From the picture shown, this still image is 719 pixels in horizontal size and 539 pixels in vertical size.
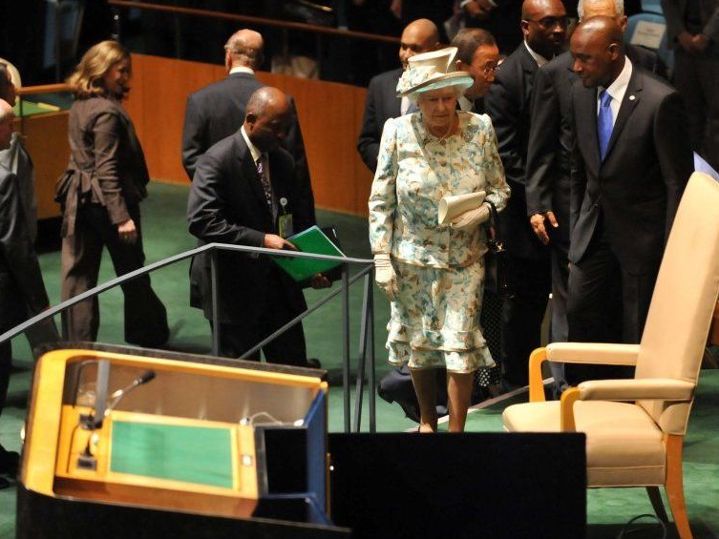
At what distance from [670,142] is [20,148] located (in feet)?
14.0

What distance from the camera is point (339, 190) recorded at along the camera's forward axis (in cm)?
1925

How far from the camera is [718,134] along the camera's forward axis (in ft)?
55.0

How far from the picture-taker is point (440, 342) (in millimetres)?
9731

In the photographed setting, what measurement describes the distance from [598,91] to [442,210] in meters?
0.82

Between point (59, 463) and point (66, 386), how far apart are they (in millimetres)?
299

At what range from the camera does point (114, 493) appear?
14.5 feet

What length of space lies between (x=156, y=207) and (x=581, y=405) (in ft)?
38.1

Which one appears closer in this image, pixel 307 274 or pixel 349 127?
pixel 307 274

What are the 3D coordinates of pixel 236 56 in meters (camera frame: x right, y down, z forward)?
(-0.55, -0.96, 12.85)

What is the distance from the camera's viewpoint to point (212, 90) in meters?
12.7

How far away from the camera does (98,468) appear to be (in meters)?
4.51

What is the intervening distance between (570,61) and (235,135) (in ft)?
4.41

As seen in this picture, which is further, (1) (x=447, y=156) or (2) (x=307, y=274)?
(2) (x=307, y=274)

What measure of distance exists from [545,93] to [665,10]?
20.3 feet

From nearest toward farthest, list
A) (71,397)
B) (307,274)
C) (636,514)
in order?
(71,397)
(636,514)
(307,274)

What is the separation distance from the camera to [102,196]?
1307 centimetres

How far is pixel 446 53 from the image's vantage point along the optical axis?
936cm

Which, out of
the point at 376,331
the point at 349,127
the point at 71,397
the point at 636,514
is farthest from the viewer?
the point at 349,127

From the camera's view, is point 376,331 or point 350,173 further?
point 350,173

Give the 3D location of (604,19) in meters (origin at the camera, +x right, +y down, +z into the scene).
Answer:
(0.81, -0.82, 9.40)

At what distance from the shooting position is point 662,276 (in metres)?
8.51

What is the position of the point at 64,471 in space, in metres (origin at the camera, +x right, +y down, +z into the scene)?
(-0.46, 0.32, 4.50)
